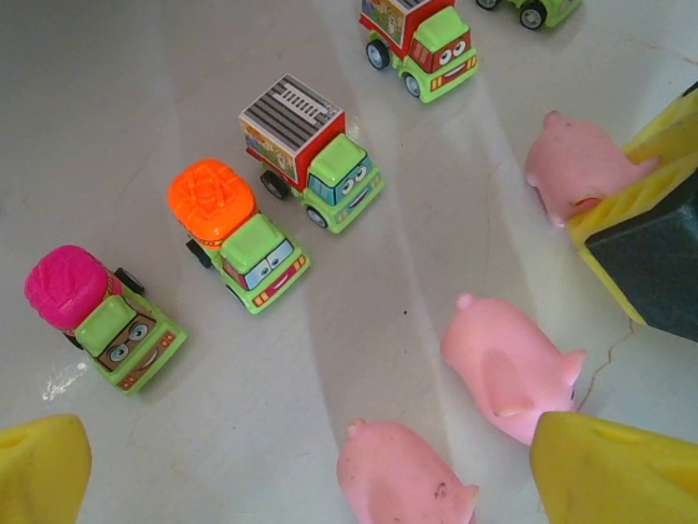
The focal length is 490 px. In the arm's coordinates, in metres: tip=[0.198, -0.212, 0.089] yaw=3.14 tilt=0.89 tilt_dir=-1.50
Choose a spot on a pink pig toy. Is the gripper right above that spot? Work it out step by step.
Pink pig toy: at (412, 505)
Going straight down, the gripper lands at: (330, 457)
Error right in the picture ≈ 0.024 m
Error up in the picture ≈ -0.013 m
Picture right, in the arm's axes = (cos(yaw), sin(yaw)) = (cos(3.14), sin(3.14)) = (-1.000, 0.002)
Picture up, in the arm's axes = (-sin(yaw), cos(yaw)) = (-0.002, -1.000)
Move = error right * picture right + error up * picture up = 0.024 * (-1.000, 0.002) + (-0.013) * (-0.002, -1.000) = (-0.024, 0.013) m
New position = tip + move = (0.198, -0.212) + (-0.024, 0.013) = (0.174, -0.199) m
Distance to move = sqrt((-0.024)^2 + 0.013^2) = 0.027 m
Lined up (within 0.02 m)? 0.027 >= 0.02, so no
